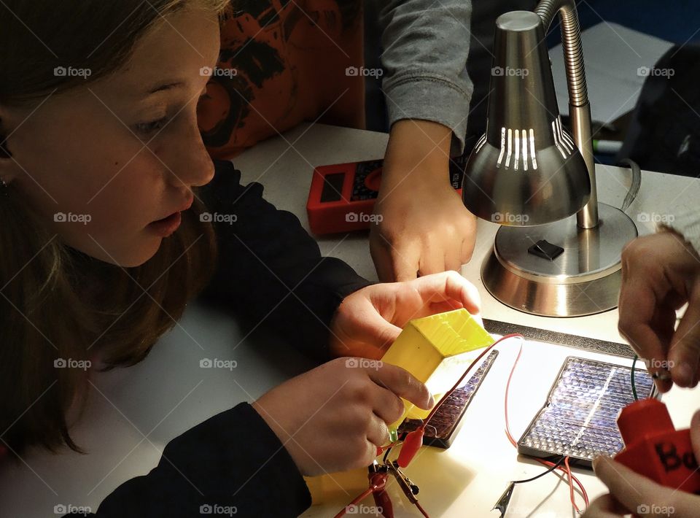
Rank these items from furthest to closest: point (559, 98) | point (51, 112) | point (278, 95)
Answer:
point (559, 98) > point (278, 95) > point (51, 112)

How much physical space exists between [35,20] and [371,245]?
0.58m

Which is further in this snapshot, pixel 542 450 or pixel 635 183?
pixel 635 183

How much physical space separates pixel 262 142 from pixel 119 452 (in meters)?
0.71

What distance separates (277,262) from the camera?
114 cm

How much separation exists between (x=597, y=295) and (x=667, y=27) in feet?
5.12

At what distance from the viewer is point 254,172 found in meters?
1.36

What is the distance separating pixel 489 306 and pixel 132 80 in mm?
563

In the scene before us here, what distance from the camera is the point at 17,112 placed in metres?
0.79

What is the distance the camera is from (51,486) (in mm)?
865

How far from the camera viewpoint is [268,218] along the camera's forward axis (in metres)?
1.20

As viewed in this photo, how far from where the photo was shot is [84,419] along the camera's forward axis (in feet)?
3.12

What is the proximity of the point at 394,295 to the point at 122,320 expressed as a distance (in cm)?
43

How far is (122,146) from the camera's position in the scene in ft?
2.81

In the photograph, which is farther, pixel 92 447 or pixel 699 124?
pixel 699 124

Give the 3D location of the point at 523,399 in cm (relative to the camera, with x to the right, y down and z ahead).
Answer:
(21, 17, 89)

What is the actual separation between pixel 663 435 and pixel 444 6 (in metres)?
0.91

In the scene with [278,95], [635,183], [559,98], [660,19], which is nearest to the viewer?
[635,183]

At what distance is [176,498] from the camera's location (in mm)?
786

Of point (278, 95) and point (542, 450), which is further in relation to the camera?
point (278, 95)

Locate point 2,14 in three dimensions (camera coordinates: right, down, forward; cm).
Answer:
(-35, -24, 74)

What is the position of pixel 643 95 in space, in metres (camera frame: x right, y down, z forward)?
(0.67, -0.37, 1.68)

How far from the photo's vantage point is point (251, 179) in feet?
4.42
